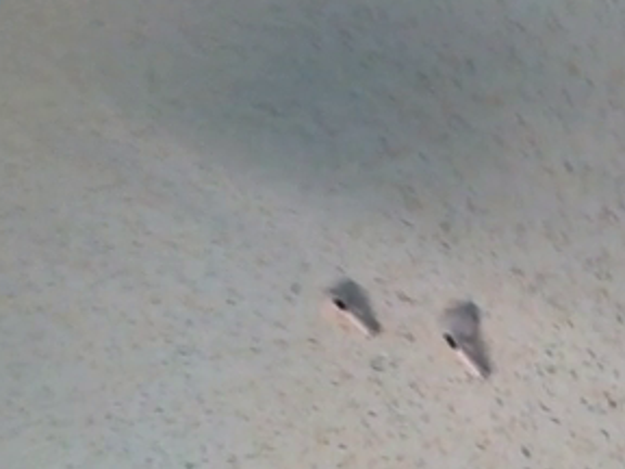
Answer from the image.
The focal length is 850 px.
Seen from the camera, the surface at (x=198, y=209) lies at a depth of 48.8 cm.
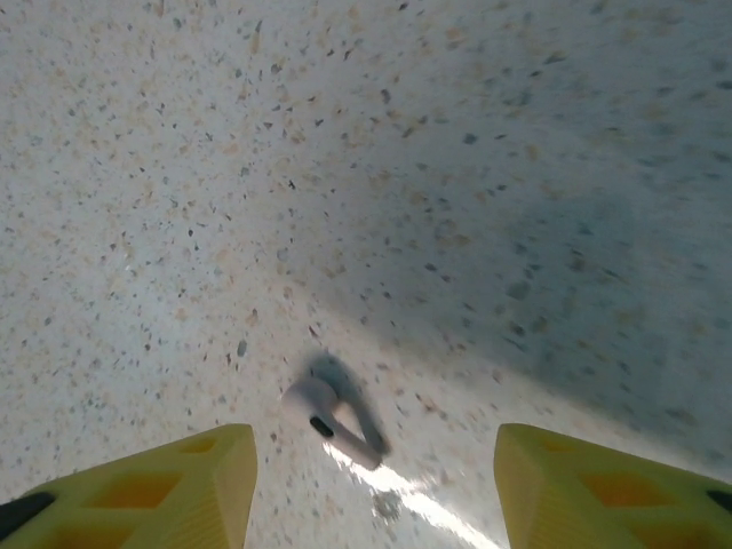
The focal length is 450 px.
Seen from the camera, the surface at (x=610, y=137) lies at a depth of 9.9 cm.
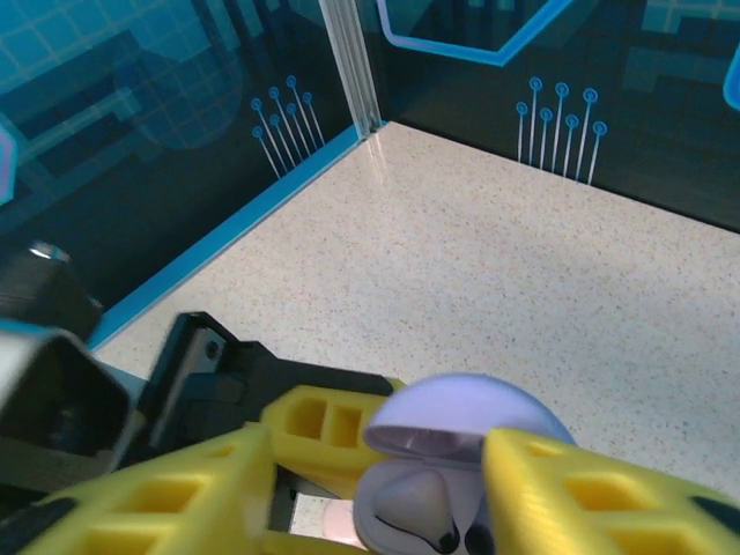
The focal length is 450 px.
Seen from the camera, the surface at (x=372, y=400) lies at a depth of 11.9 cm.
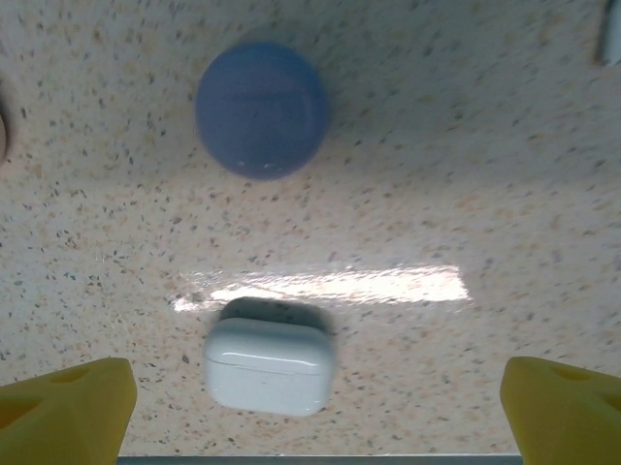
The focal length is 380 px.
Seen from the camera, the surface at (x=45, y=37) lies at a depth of 14.9 cm.
